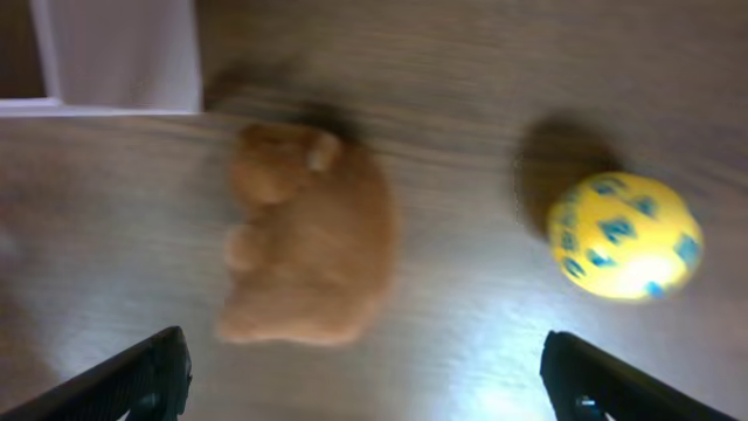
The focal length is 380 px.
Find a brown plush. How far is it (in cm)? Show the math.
Position in the image: (310, 249)
Opposite edges: (302, 341), (319, 130)
Size in pixels = √((319 - 302)² + (341 - 130)²) = 212 px
Real size ≈ 10.0 cm
Distance = focal length · real size / size in pixels = 380 · 10.0 / 212 = 17.9 cm
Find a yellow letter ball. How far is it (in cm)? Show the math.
Position in the image: (624, 232)
Opposite edges: (625, 173), (625, 298)
Size in pixels = 298 - 173 = 125 px
Real size ≈ 6.3 cm
Distance = focal length · real size / size in pixels = 380 · 6.3 / 125 = 19.2 cm
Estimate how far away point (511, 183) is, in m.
0.23
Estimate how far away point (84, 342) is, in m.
0.26
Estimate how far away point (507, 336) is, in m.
0.25
